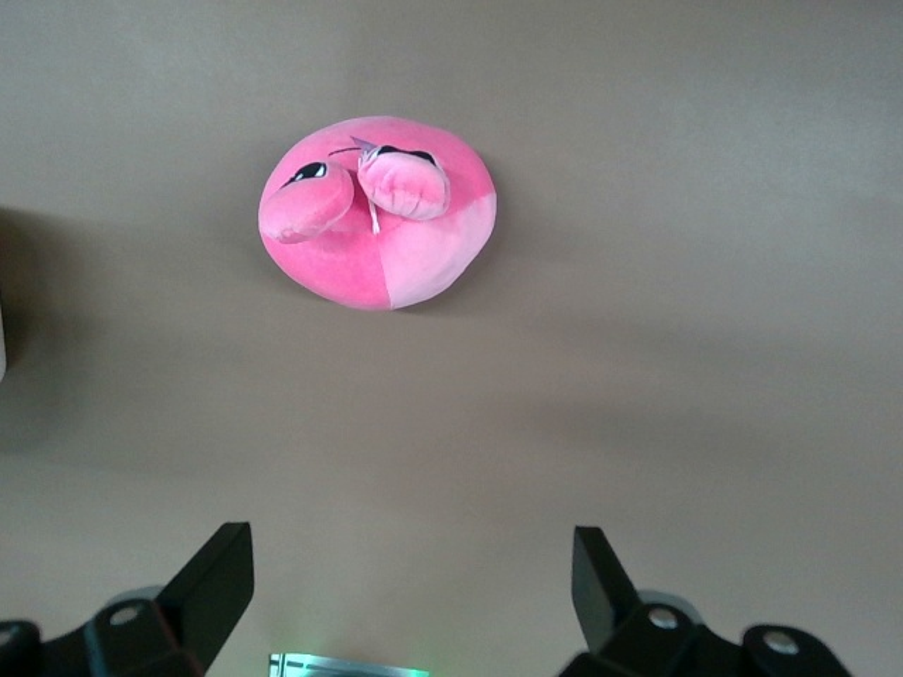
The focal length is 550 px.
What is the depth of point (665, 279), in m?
0.523
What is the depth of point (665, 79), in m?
0.472
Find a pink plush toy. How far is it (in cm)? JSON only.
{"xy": [377, 208], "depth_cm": 35.2}
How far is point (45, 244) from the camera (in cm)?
51.2
